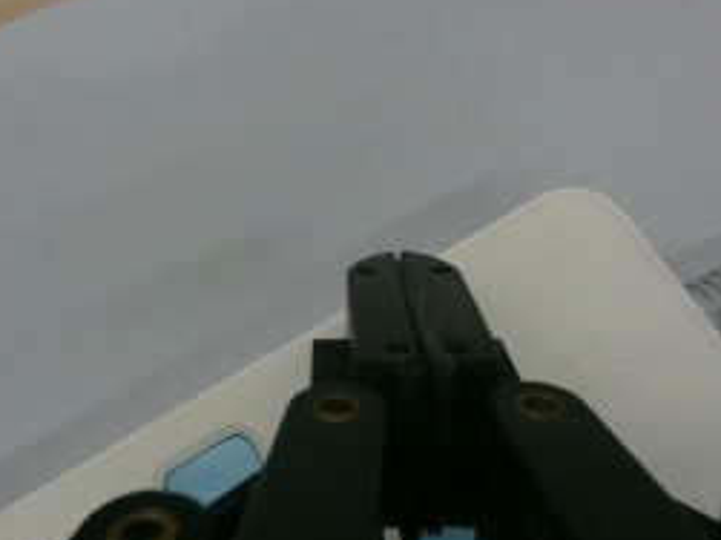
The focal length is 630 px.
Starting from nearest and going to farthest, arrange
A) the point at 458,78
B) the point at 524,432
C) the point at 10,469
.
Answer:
1. the point at 524,432
2. the point at 10,469
3. the point at 458,78

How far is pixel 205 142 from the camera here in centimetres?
16.7

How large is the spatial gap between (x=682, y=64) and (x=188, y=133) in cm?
13.2

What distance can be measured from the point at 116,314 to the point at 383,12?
0.11m

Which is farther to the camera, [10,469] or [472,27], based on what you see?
[472,27]

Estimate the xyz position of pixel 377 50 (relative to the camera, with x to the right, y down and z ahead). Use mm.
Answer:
(5, -61, 171)

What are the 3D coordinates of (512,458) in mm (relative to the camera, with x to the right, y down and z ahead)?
(16, 20, 66)

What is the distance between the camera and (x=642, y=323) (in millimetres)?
114

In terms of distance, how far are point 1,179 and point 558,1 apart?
0.529 ft

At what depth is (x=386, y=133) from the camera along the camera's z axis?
0.16m

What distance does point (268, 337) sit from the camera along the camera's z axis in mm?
150

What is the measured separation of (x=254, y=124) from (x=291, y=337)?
0.06 meters

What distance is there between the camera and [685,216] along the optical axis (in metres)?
0.15

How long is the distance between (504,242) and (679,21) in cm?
9.5

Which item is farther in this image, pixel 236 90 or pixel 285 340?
pixel 236 90

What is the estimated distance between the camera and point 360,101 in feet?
0.55

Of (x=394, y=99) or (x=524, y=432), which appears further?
(x=394, y=99)

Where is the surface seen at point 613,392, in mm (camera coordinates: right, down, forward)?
(45, 21, 111)

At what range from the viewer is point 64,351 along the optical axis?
15.3cm

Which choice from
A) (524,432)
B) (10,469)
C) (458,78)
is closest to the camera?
(524,432)

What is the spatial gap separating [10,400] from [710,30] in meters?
0.20

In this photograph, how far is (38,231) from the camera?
16.3 cm

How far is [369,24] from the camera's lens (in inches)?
6.85
